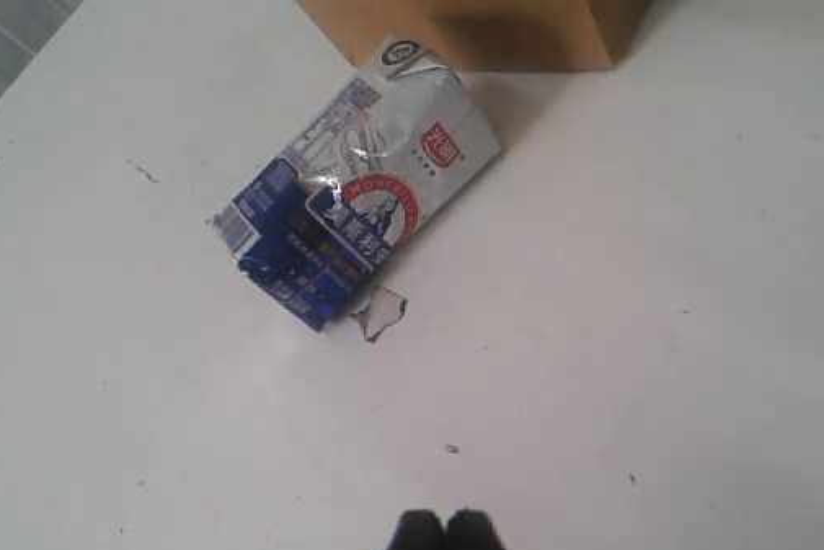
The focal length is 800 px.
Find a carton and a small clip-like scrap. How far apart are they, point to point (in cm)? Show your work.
Carton: pixel (354, 204), depth ≈ 28.2 cm
Small clip-like scrap: pixel (382, 315), depth ≈ 30.2 cm
Gap in the image plane ≈ 3.9 cm
Depth gap = 30.2 − 28.2 = 2.0 cm
Distance = √(gap in the image plane² + depth gap²) = √(3.9² + 2.0²) = 4.4 cm
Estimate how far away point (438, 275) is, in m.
0.297
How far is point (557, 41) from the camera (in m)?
0.295
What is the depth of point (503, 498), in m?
0.240
